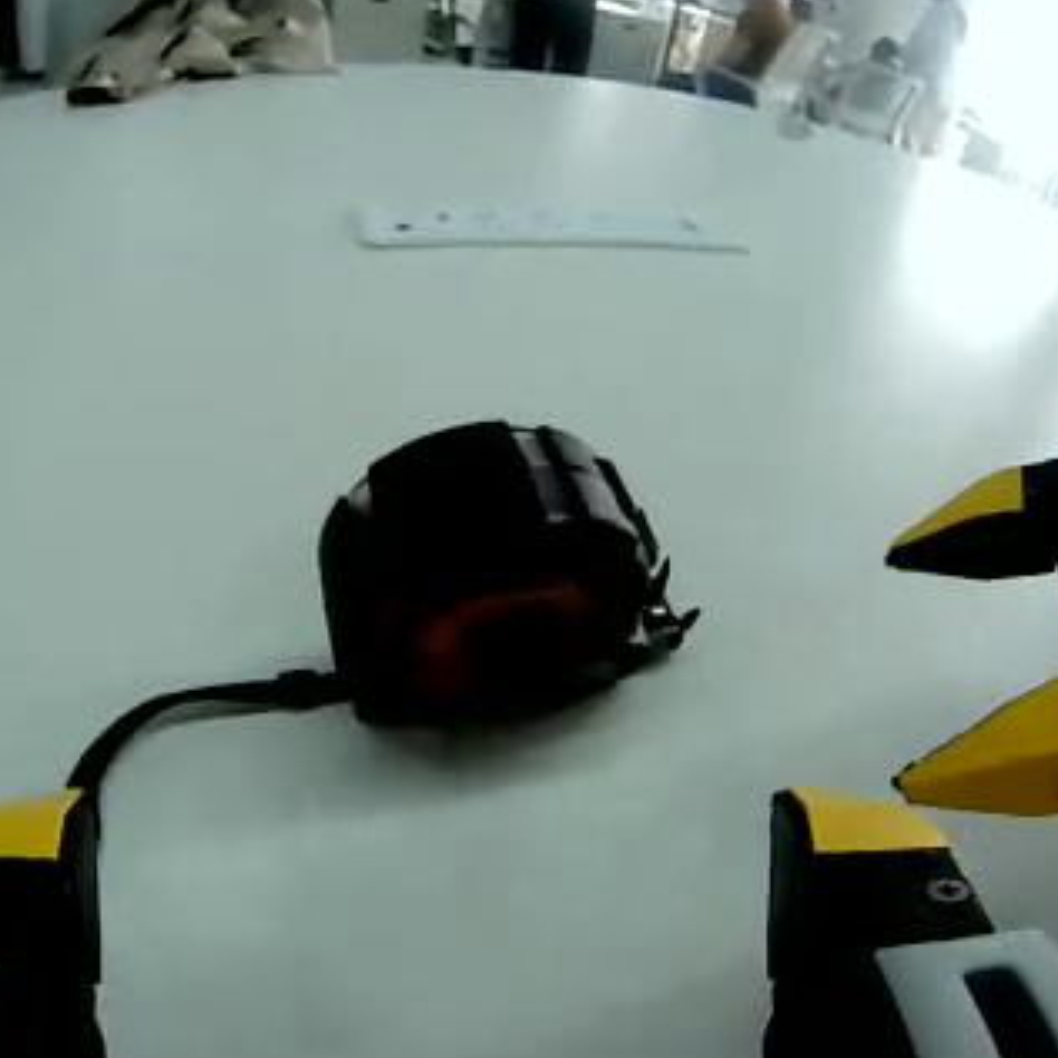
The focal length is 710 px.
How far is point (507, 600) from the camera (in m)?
0.16
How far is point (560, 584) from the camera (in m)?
0.16
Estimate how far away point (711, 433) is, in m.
0.32
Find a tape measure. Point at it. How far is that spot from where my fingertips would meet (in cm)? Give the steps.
Where the fingertips would meet: pixel (483, 787), depth ~ 11.6 cm
Tape measure: pixel (483, 567), depth ~ 15.2 cm
Ahead = object depth - fingertip depth = 15.2 - 11.6 = 3.6 cm
Right of the fingertips ~ 0.1 cm
Down from the fingertips ~ -3.4 cm
Straight-line distance = sqrt(ahead**2 + right**2 + down**2) = sqrt(3.6**2 + 0.1**2 + (-3.4)**2) = 5.0 cm
